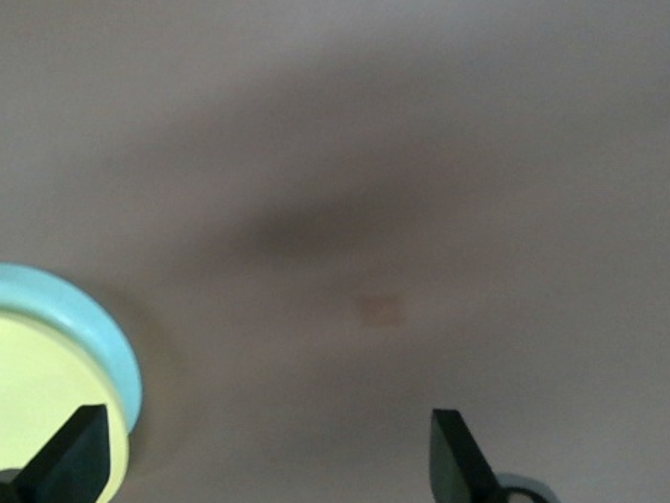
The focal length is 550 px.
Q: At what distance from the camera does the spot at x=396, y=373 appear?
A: approximately 38.3 centimetres
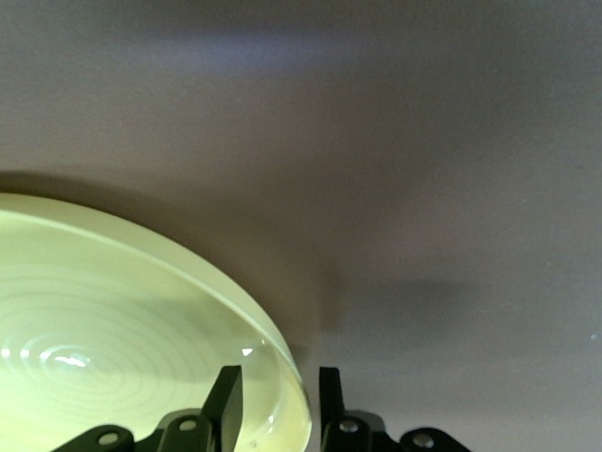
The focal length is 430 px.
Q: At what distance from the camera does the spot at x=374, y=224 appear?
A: approximately 12.6 centimetres
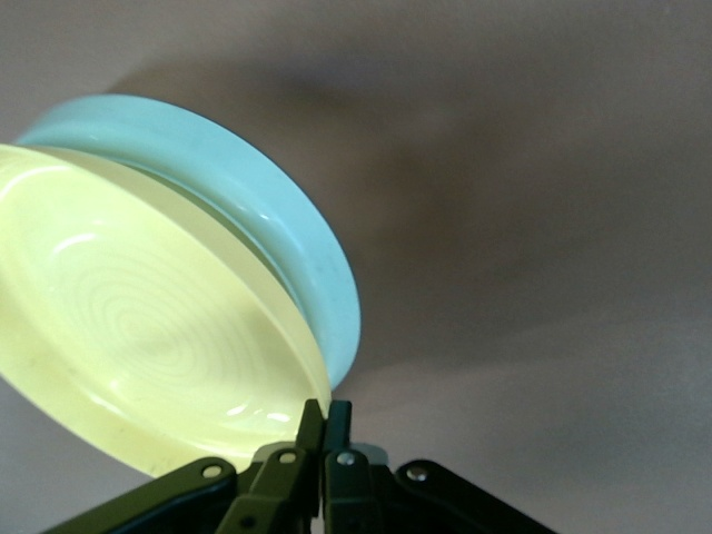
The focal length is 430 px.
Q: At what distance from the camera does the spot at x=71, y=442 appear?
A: approximately 31.1 centimetres
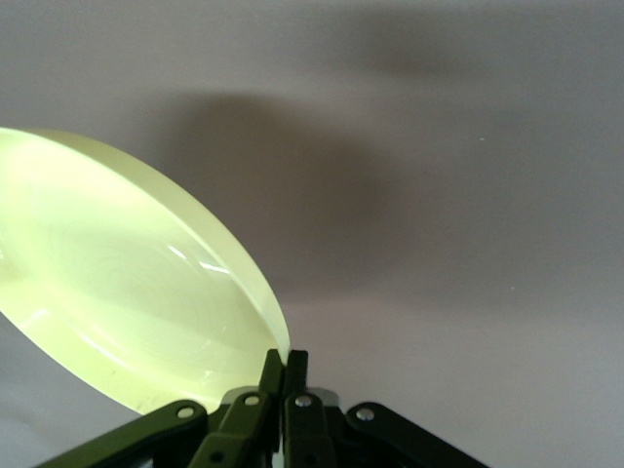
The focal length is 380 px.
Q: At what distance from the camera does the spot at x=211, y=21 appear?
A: approximately 23.9 centimetres
